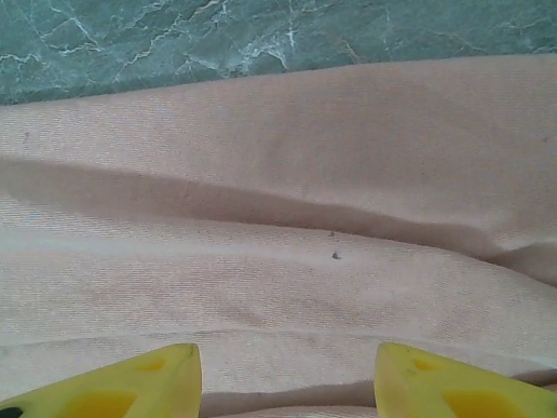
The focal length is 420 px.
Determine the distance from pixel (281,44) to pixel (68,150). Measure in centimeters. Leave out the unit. 8.7
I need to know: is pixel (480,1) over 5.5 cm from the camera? yes
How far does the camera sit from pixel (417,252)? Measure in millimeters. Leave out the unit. 139
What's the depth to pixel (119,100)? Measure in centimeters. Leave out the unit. 14.8
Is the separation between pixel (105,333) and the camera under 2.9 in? no
